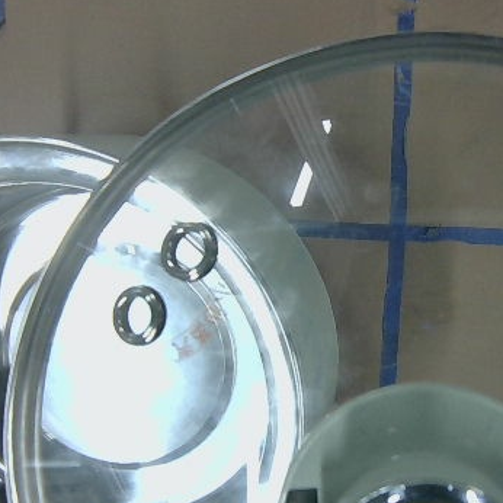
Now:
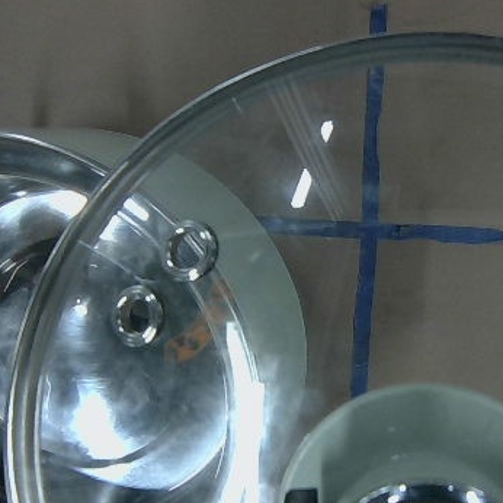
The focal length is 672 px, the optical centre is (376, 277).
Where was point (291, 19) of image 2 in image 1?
[319, 25]
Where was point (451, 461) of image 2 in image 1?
moved
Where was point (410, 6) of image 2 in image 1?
[437, 11]
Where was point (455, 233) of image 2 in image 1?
[482, 234]
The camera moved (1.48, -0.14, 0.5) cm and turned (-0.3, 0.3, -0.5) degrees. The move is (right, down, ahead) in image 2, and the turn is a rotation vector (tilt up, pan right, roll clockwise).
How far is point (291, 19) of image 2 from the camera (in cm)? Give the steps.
Same point in image 1: (319, 25)
Lens distortion: small
Without the rotation = (319, 25) rotated by (0.3, -0.3, 0.5) degrees = (318, 20)
Disparity in x = 318 - 291 = 27 px
Pixels from centre = 318 - 376 = -58 px
Depth = (focal length · move right - pixels from centre · move ahead) / disparity = (672 · 1.48 - (-58) · 0.5) / 27 = (994.56 - (-29)) / 27 = 1023.56 / 27 = 37.9 cm
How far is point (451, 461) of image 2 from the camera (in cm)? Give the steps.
Same point in image 1: it moved, so can't triangulate
Depth ≈ 14.4 cm
